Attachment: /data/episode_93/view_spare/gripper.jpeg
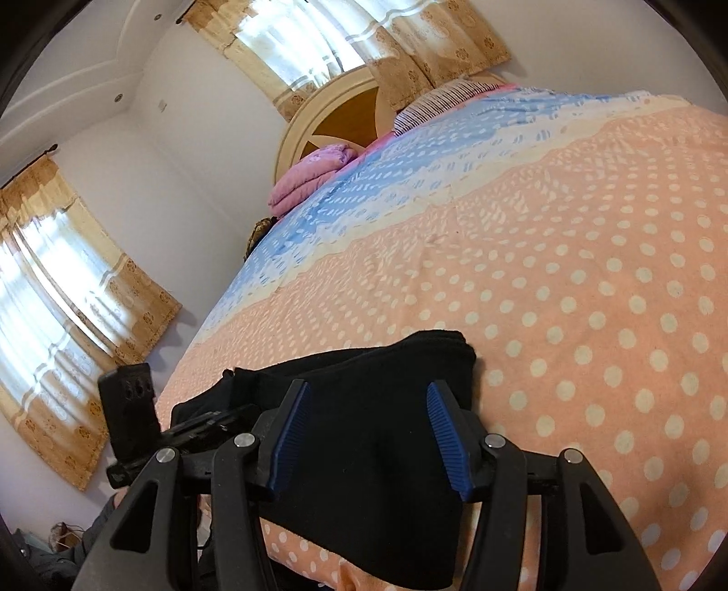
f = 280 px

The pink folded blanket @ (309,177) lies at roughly one hundred forty-four centimetres from the camera.
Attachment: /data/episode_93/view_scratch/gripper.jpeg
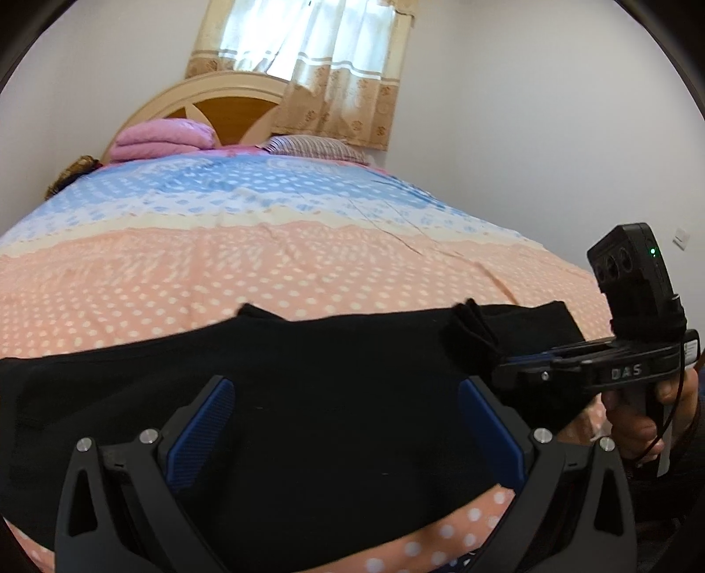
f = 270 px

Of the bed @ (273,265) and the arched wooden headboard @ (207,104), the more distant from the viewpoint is the arched wooden headboard.
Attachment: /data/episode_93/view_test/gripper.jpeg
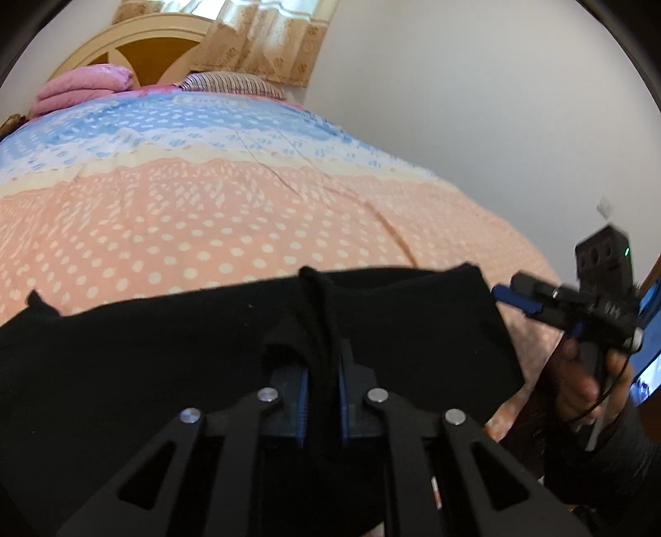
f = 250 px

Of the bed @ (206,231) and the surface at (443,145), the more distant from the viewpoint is the surface at (443,145).
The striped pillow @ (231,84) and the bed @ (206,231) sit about one hundred thirty-eight centimetres from each other.
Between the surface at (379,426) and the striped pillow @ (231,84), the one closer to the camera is the surface at (379,426).
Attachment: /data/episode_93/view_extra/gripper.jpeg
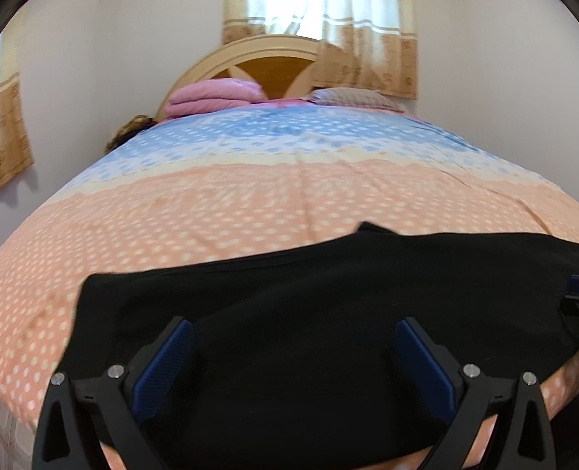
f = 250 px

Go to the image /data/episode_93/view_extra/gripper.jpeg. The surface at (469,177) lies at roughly thirty-eight centimetres from the camera.
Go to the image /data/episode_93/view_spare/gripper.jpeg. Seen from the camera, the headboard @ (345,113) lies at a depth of one hundred forty-six centimetres.
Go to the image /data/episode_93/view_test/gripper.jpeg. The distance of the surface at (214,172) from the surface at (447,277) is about twenty-nine centimetres.
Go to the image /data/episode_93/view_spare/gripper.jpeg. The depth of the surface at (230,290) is one hundred seven centimetres.
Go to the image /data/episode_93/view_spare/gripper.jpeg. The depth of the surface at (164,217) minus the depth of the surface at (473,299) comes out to one hundred fifty-three centimetres.
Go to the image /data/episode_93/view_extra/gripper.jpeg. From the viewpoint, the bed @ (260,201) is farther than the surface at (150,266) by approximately ten centimetres.
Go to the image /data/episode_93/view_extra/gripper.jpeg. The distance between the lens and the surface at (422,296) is fourteen centimetres.
